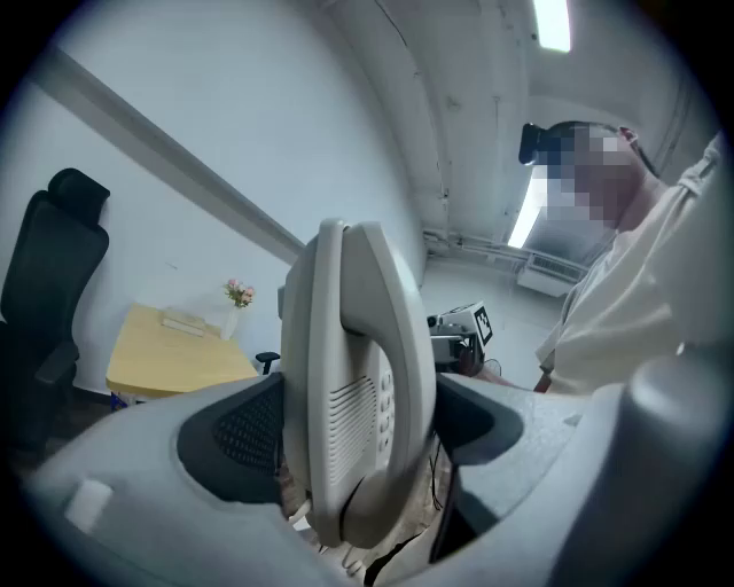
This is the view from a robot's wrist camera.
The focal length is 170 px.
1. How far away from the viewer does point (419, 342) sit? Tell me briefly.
Roughly 0.06 m from the viewpoint.
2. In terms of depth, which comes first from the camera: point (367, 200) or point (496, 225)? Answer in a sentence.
That's point (367, 200).
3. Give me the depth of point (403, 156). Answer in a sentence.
Its depth is about 1.78 m.
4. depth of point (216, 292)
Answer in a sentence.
That's 0.85 m.
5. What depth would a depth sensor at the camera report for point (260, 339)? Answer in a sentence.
Point (260, 339) sits about 1.17 m away.
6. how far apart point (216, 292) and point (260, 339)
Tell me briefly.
Looks like 0.49 m.
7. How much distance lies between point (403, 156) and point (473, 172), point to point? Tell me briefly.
approx 0.89 m
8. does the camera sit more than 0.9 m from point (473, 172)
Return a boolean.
True
